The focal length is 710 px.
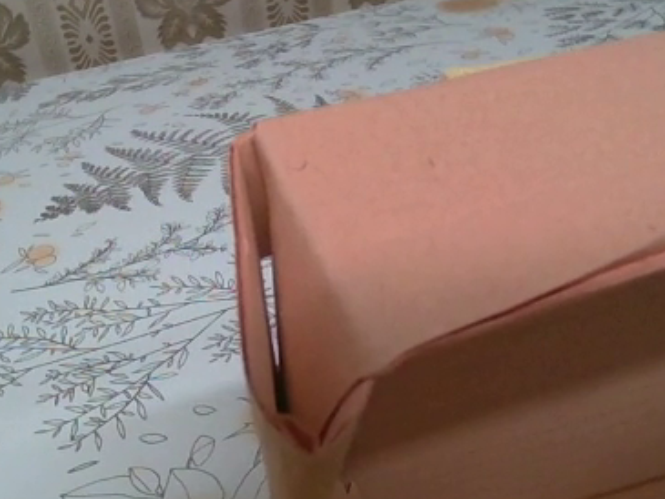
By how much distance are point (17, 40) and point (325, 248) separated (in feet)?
1.587

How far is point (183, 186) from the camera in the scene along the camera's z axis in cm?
30.3

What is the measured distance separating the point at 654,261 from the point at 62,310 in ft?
0.694

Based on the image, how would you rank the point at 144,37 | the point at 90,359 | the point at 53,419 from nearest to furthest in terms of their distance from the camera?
the point at 53,419 → the point at 90,359 → the point at 144,37

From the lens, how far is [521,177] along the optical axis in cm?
6.5

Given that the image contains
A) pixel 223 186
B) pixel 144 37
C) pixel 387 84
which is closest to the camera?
pixel 223 186

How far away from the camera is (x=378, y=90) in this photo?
37.7cm

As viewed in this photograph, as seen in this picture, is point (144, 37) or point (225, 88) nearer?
point (225, 88)

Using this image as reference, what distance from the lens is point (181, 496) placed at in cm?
16.3

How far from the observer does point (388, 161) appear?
0.069m

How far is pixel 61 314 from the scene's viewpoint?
0.758ft

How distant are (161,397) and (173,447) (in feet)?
0.067

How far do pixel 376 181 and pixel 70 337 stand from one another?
17.9 cm

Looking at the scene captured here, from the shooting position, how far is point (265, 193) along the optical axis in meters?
0.073

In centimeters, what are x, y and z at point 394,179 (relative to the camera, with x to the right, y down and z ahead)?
(0.6, -0.6, 6.7)

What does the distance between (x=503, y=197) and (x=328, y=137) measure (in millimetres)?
20

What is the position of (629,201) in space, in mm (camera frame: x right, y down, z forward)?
(24, -4, 61)

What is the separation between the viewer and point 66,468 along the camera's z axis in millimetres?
173

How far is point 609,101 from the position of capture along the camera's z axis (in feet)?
0.239

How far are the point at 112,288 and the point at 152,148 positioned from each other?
117 millimetres

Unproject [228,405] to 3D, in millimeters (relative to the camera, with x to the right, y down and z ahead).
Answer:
(-28, 42, 188)

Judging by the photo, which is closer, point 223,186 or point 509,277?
point 509,277

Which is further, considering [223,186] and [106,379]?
[223,186]
